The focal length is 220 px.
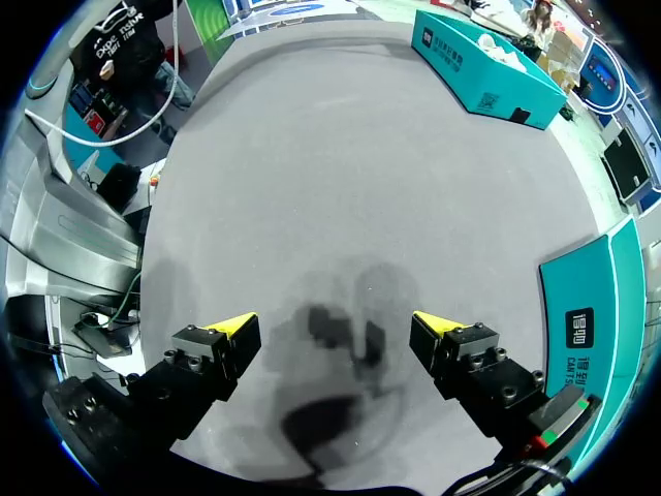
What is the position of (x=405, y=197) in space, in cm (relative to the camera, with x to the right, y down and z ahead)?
(9.2, -5.1, 27.1)

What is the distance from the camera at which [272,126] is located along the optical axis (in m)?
0.330

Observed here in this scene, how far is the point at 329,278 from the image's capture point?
0.243m

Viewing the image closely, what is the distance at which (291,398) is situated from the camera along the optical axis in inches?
7.73

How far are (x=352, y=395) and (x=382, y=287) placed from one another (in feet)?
0.424

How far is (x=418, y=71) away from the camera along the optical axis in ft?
1.264

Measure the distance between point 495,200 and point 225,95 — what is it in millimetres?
584

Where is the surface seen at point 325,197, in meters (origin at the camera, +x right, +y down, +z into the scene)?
(-0.012, -0.050, 0.277)

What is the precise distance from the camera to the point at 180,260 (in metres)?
0.258

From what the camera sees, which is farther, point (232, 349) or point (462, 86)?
point (462, 86)

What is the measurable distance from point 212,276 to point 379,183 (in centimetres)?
25.1

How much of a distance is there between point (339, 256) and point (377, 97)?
0.309 metres

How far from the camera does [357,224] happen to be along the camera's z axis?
262 mm

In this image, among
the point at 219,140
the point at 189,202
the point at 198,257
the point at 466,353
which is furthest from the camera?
the point at 219,140

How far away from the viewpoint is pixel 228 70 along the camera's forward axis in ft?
1.452

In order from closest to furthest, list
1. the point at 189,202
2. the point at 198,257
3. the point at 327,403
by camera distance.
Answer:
the point at 327,403 < the point at 198,257 < the point at 189,202

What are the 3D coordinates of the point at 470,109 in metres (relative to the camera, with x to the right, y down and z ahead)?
(0.273, -0.258, 0.322)

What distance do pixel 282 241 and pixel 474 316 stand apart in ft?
0.838

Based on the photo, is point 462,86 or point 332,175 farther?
point 462,86

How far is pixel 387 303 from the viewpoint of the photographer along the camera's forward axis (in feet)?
0.753

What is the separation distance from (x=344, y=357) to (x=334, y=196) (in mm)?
193

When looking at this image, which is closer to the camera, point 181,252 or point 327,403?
point 327,403

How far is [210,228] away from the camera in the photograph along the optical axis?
272 mm
